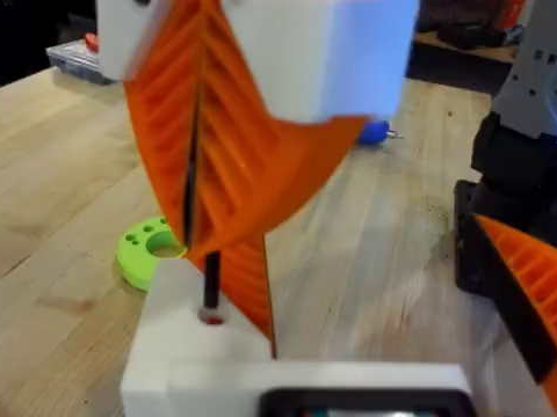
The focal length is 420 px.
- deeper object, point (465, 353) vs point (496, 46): point (496, 46)
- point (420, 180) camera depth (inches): 22.1
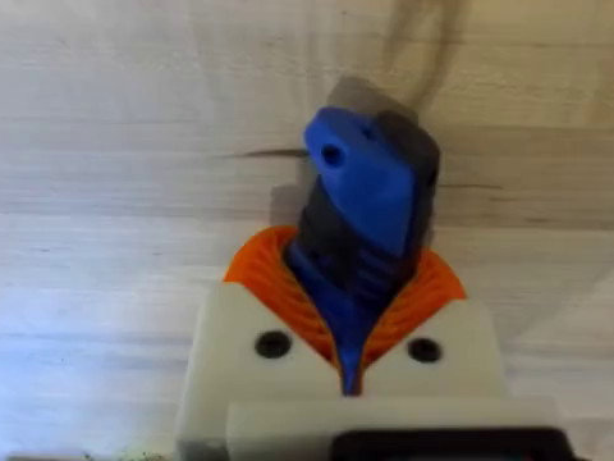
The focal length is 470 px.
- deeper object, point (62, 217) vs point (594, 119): point (62, 217)
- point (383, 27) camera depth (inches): 5.9
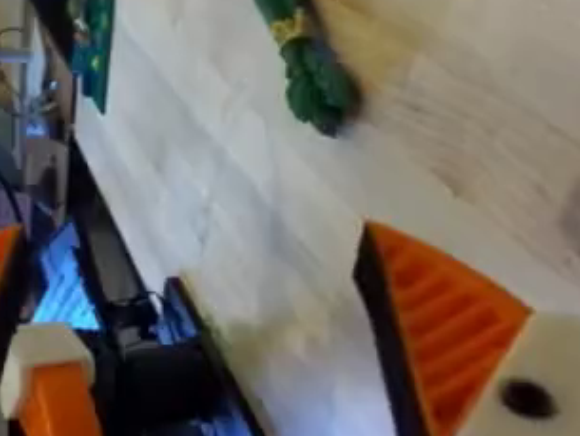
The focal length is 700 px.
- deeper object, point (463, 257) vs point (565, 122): point (463, 257)
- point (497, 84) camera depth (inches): 11.1
